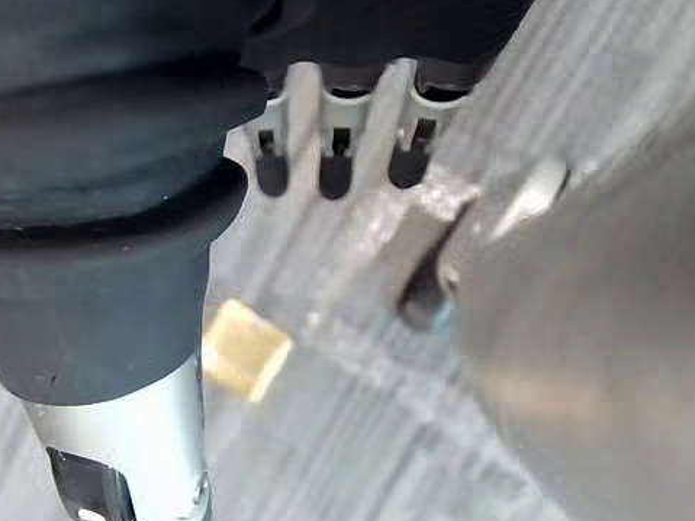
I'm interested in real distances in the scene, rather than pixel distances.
* **pixel (678, 61) to pixel (44, 502) straight line:** 105.5 cm
* **pixel (678, 61) distance to camera:** 54.2 cm
* **pixel (343, 518) / pixel (404, 256) distance:** 35.9 cm
* **camera range to pixel (44, 502):** 64.0 cm
